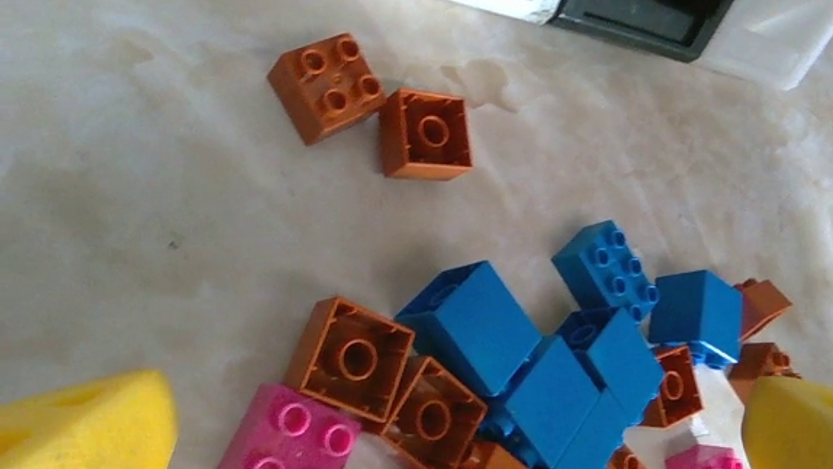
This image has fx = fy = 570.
> If the arm on the image's left takes whichever of the two is further left, which does it take, the orange lego located at x=324, y=82 or the blue brick located at x=601, y=270?
the orange lego
> If the image were displayed upside down on a monitor, which of the magenta brick located at x=285, y=458 or the blue brick located at x=601, y=270 would a viewer see further down the screen?
the blue brick
> Which side should I shove the magenta brick located at x=285, y=458 from, right or left, so it slides out of the frame across the more distant side edge?
left
> From the camera's view, is it false that the blue brick located at x=601, y=270 is to the left of the gripper?
yes
